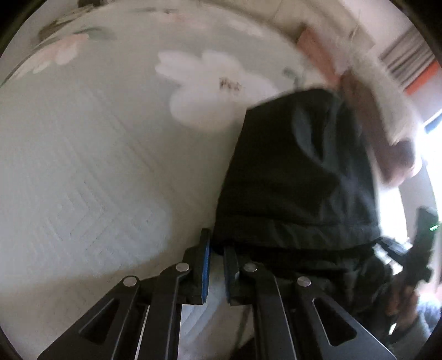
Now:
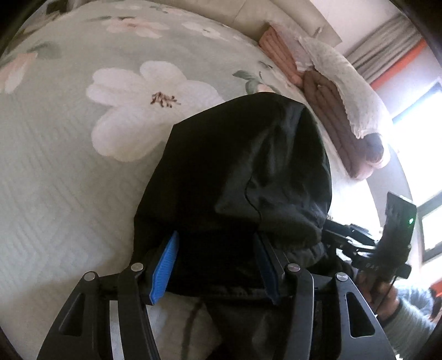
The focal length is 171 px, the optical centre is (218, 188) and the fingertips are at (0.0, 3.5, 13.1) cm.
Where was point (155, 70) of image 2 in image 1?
[216, 57]
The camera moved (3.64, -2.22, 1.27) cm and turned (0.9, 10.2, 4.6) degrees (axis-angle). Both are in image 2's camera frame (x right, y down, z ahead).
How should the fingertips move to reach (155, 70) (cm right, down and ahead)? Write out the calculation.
Same point in image 1: (216, 57)
Lens distortion: too large to triangulate
Estimated depth ≈ 19.3 cm
Right of the camera ≈ -9.3 cm
Down from the camera ≈ -17.4 cm
From the fingertips = (right, down, depth) - fingertips = (-9.3, -17.4, 19.3) - (0.0, 3.5, 13.1) = (-9.3, -20.9, 6.2) cm
Between the fingers? no
